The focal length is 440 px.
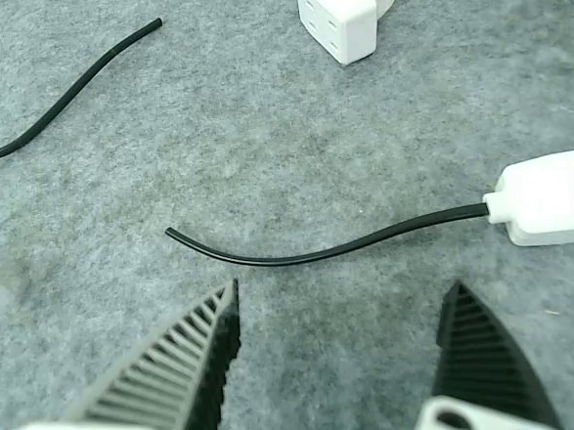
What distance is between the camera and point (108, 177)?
0.706 feet

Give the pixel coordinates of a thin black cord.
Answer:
[316,256]

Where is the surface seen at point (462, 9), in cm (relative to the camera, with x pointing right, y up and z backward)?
(8.9, 10.4, -22.5)

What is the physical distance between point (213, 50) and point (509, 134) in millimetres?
157

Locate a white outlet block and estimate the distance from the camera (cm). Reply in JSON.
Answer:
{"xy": [551, 193], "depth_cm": 15.3}

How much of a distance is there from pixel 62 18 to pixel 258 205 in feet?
0.662

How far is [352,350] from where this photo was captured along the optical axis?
0.521 ft

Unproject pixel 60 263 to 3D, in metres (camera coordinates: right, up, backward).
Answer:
(-0.101, -0.022, -0.197)

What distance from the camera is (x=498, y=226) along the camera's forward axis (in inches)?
6.69

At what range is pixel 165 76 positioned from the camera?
0.241 meters

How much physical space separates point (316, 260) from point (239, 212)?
4.3 centimetres

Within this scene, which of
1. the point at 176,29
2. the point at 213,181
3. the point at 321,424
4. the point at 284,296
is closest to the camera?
the point at 321,424

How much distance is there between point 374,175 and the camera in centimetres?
19.0

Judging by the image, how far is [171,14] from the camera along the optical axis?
266 mm

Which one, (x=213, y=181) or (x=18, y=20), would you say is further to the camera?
(x=18, y=20)

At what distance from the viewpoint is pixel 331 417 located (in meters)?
0.150

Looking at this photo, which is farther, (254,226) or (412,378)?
(254,226)

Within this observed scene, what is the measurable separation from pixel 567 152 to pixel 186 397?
152 mm

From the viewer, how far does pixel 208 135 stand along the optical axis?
0.216 meters
